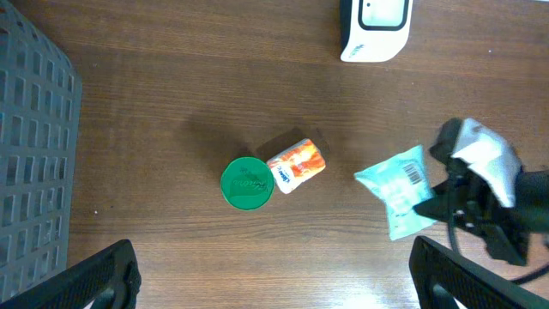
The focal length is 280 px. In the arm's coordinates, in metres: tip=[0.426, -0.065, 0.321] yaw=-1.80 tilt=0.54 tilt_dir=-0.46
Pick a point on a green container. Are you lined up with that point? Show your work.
Green container: at (246, 177)
Spot straight below the gripper: (246, 195)
Gap right in the image ≈ 0.001 m
Gap up in the image ≈ 0.023 m
Image right, in the arm's axes = (cos(yaw), sin(yaw)) = (cos(-1.80), sin(-1.80)) = (-0.227, -0.974)
Image up, in the arm's axes = (-sin(yaw), cos(yaw)) = (0.974, -0.227)
Move = gap right × image right + gap up × image up = 0.001 × (-0.227, -0.974) + 0.023 × (0.974, -0.227) = (0.022, -0.006) m
Target = tip + move = (0.426, -0.065) + (0.022, -0.006) = (0.448, -0.071) m
Length of the move = √(0.022² + (-0.006)²) = 0.023 m
Lined up (within 0.02 m)? 0.023 ≥ 0.02, so no
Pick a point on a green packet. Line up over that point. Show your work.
Green packet: at (395, 179)
Spot straight below the gripper: (246, 195)
Gap right in the image ≈ 0.180 m
Gap up in the image ≈ 0.021 m
Image right, in the arm's axes = (cos(yaw), sin(yaw)) = (cos(-1.80), sin(-1.80)) = (-0.227, -0.974)
Image up, in the arm's axes = (-sin(yaw), cos(yaw)) = (0.974, -0.227)
Move = gap right × image right + gap up × image up = 0.180 × (-0.227, -0.974) + 0.021 × (0.974, -0.227) = (-0.020, -0.180) m
Target = tip + move = (0.426, -0.065) + (-0.020, -0.180) = (0.406, -0.245) m
Length of the move = √((-0.020)² + (-0.180)²) = 0.181 m
Lined up to begin with (within 0.02 m)? 0.181 ≥ 0.02, so no
